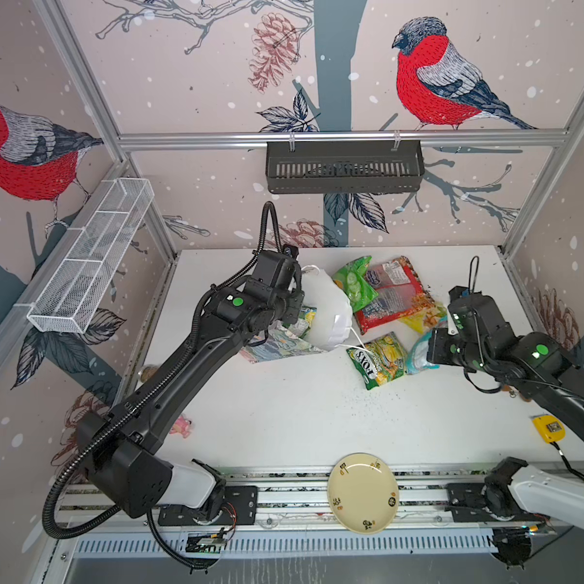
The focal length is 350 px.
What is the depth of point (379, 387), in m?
0.901
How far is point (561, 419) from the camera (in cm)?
46.6
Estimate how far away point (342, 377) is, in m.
0.939
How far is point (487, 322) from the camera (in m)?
0.526
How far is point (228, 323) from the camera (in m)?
0.501
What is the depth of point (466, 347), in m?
0.589
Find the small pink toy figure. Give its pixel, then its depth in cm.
(181, 427), 83.2 cm
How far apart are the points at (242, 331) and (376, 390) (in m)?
0.508
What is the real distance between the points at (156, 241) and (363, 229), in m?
0.708
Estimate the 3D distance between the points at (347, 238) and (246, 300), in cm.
77.2
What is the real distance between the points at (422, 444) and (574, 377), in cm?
46.6
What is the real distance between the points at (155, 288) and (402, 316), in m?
0.824
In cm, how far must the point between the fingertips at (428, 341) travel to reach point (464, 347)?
15.4
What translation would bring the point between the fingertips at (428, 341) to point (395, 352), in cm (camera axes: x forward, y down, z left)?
19.7, 6.2, 2.9
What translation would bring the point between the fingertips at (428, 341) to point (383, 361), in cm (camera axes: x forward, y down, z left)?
18.3, 8.4, 6.4
